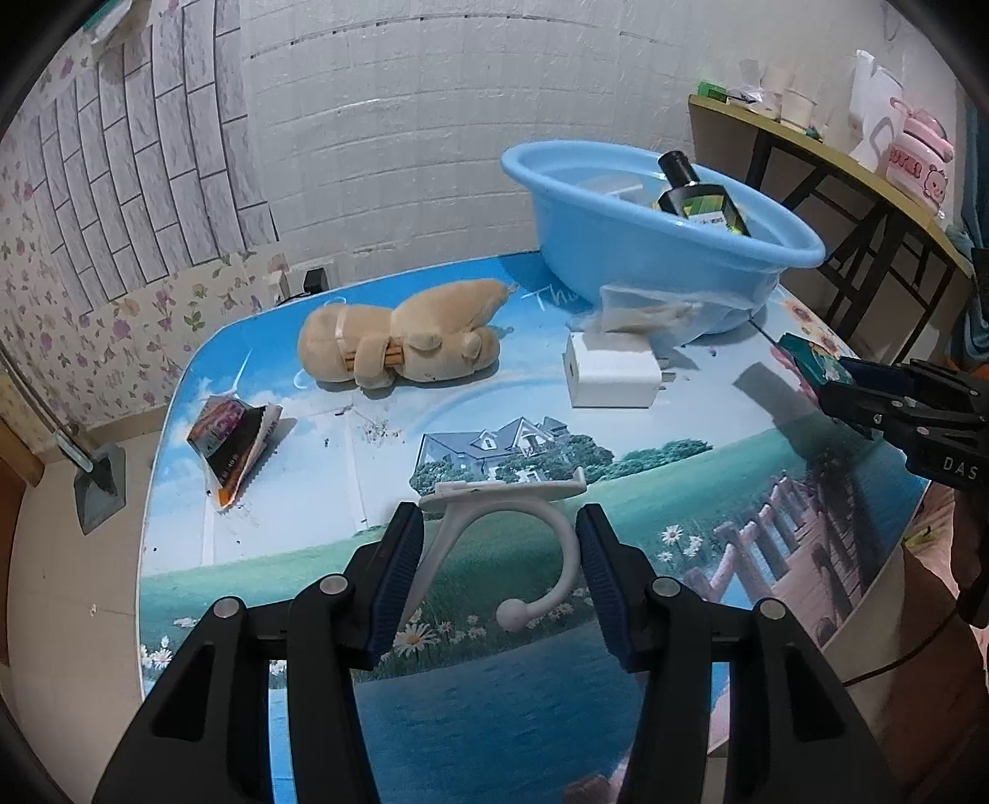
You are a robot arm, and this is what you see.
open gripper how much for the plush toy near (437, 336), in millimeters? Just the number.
41

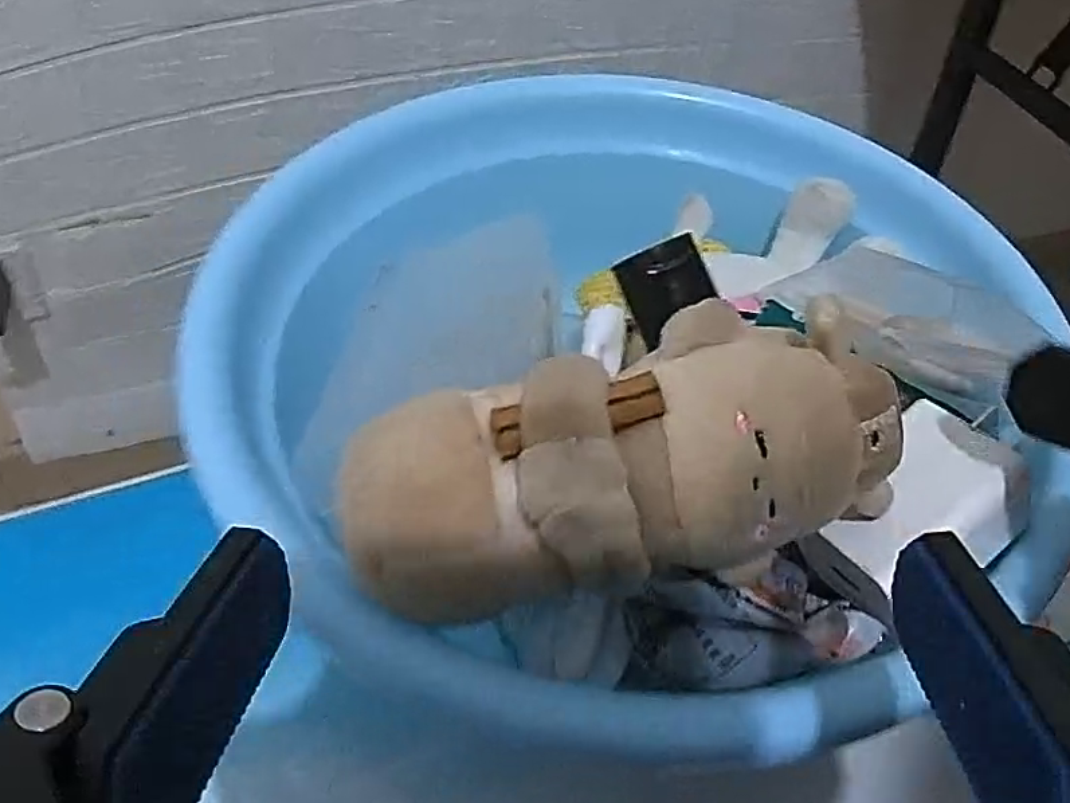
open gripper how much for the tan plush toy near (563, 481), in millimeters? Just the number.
39

